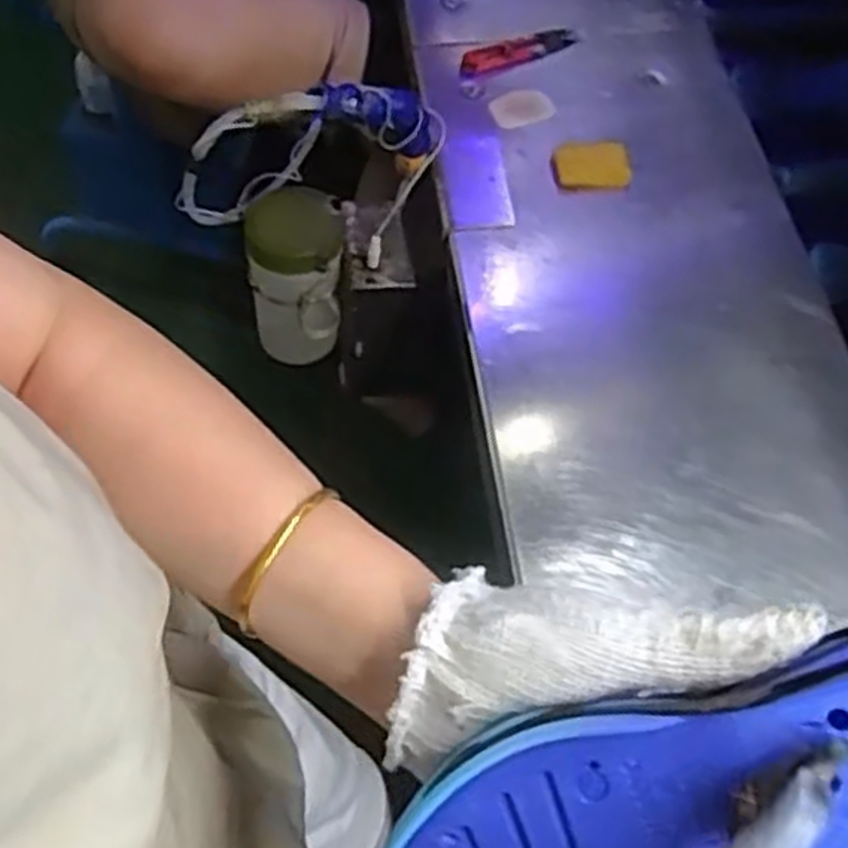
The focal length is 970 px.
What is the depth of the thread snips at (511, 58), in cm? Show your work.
Edge pixels: (458, 69), (577, 36)
True span: about 9.8 cm
Apparent span = sqrt((577 - 458)^2 + (69 - 36)^2) = 123 px
Depth = focal length * true span / apparent span = 970 * 9.8 / 123 = 77.3 cm
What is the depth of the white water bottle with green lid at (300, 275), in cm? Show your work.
Edge pixels: (293, 185), (293, 367)
True span: about 14.3 cm
Apparent span = 367 - 185 = 182 px
Depth = focal length * true span / apparent span = 970 * 14.3 / 182 = 76.2 cm
